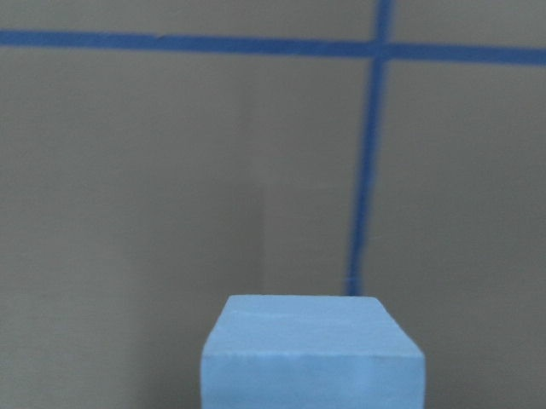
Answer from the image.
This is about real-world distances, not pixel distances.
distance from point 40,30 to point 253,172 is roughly 16.4 cm
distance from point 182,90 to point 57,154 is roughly 9.2 cm
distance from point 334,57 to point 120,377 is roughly 25.1 cm
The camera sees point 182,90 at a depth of 25.0 cm.
